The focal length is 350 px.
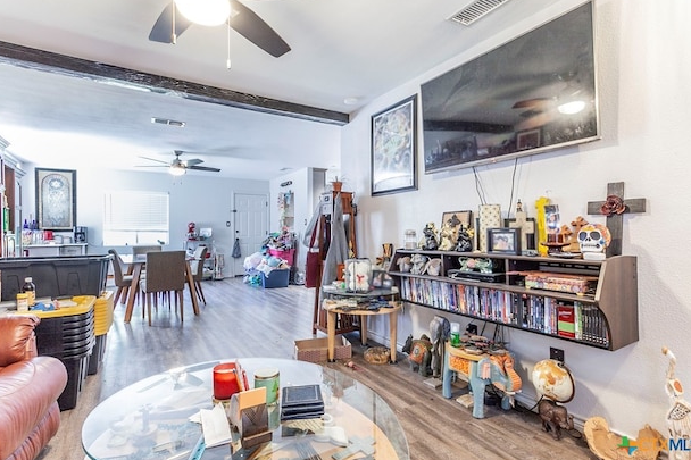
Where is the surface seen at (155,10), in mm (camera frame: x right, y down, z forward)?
(-1183, -1364, 2202)

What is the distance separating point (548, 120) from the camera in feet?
6.79

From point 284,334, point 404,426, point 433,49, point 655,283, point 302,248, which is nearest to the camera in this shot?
point 655,283

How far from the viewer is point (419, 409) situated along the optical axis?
7.56ft

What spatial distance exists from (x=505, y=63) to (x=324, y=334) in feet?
10.4

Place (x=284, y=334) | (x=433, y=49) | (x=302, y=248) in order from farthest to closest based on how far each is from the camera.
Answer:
(x=302, y=248), (x=284, y=334), (x=433, y=49)

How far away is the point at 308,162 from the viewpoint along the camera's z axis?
7.03 metres

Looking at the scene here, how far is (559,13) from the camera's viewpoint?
2.13m

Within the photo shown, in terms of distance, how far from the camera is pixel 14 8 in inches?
85.7

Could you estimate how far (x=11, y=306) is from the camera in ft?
8.24

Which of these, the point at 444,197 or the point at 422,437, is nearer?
the point at 422,437

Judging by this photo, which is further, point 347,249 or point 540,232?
point 347,249

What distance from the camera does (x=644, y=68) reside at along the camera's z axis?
1.78 meters

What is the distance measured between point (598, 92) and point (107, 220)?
28.5ft

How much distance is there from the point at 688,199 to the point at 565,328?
33.2 inches

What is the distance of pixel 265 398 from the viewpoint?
1369 millimetres

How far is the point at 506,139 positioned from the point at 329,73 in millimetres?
1632

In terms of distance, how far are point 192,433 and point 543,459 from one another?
1.69m

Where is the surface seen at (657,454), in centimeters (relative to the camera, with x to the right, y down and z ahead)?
(149, 108, 167)

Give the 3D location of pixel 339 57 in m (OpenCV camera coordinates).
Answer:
(-0.05, -1.38, 2.80)

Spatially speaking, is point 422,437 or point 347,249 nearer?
point 422,437

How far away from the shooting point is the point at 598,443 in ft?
5.97

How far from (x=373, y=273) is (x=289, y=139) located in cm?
298
